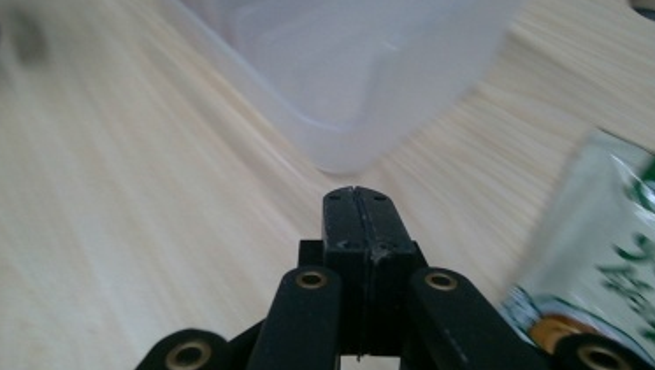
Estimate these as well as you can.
Give me the range from the camera to point <429, 207>. Answer in cm. Number only. -> 20.1
Please compute the straight-line distance between point <524, 34> and point <575, 116>. Answer in cm. Number only. -> 7.9
How far does point <72, 255> lie from the point of view of this shot (cm)? Number only. -> 18.9
